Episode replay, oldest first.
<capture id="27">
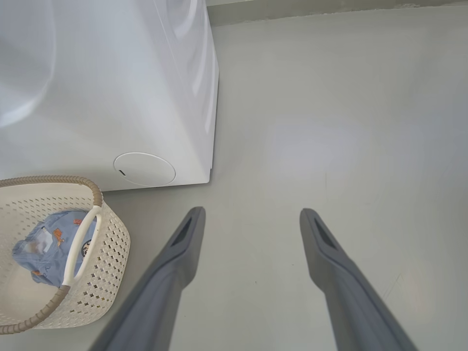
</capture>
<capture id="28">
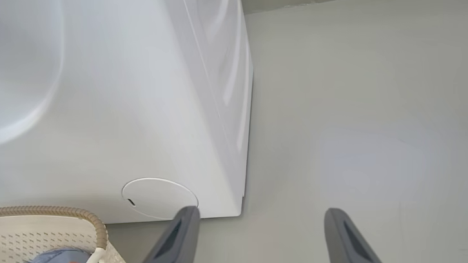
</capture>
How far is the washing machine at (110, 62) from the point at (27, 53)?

0.091 meters

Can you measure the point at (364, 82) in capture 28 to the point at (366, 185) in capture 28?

0.255 meters

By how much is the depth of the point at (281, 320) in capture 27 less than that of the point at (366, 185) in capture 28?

0.128 meters

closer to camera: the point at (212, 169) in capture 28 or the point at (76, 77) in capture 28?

The point at (76, 77) in capture 28

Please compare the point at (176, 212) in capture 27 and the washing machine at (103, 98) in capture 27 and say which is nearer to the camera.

The washing machine at (103, 98) in capture 27

